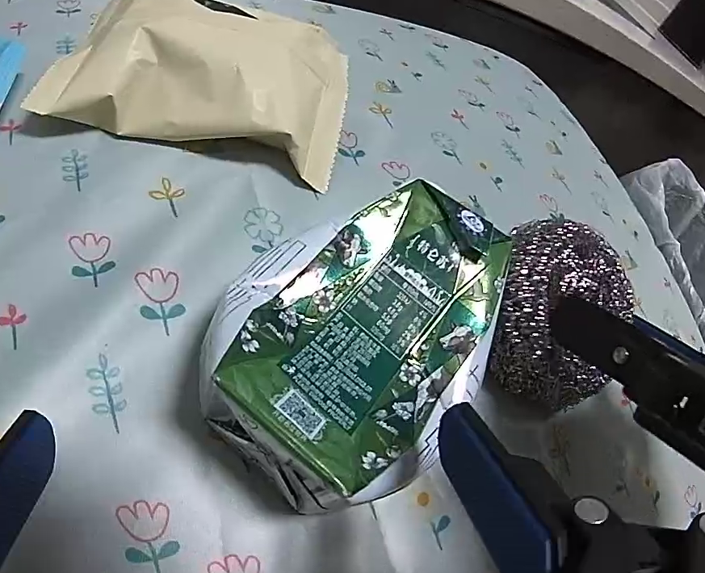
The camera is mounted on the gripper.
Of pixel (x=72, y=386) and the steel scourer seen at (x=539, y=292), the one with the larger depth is the steel scourer seen at (x=539, y=292).
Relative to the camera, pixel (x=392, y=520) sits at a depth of 14.9 cm.
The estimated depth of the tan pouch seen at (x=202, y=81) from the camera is 18.4 cm.
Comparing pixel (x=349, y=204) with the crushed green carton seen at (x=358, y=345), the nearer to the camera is the crushed green carton seen at (x=358, y=345).
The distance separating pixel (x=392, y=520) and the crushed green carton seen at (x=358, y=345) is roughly 6.0 cm.
